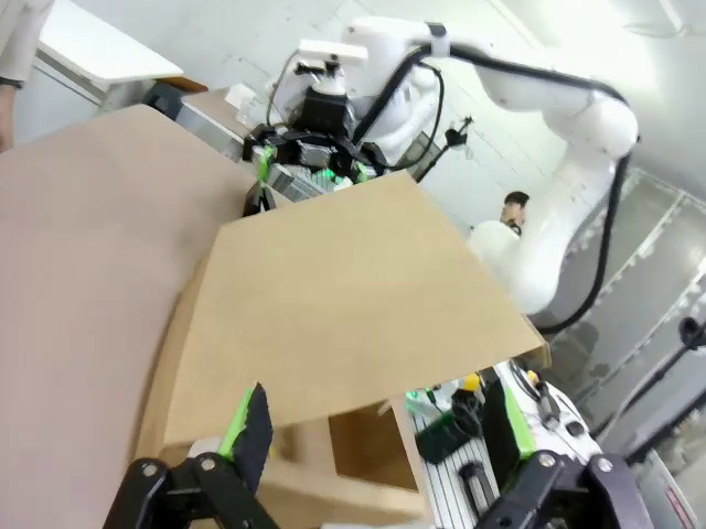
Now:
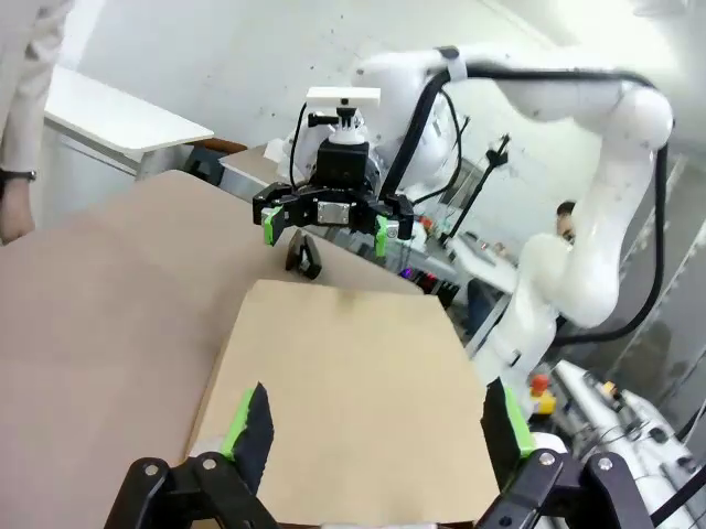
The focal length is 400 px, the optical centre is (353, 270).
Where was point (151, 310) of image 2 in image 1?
[114, 246]
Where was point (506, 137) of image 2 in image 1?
[469, 119]
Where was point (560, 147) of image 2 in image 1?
[520, 138]
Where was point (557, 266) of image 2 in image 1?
[502, 254]
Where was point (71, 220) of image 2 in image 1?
[39, 147]
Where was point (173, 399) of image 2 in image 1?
[133, 338]
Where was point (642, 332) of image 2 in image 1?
[569, 329]
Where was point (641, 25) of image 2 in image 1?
[626, 42]
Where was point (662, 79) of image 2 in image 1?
[635, 96]
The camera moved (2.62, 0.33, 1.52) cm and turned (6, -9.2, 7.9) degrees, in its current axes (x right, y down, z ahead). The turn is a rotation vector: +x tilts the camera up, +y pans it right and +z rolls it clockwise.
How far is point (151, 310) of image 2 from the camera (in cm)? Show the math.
In image 1: (114, 246)
Lens distortion: too large to triangulate
Estimated depth ≈ 37.9 cm
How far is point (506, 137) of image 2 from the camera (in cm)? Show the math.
In image 1: (469, 119)
Lens distortion: too large to triangulate
Estimated depth ≈ 195.7 cm
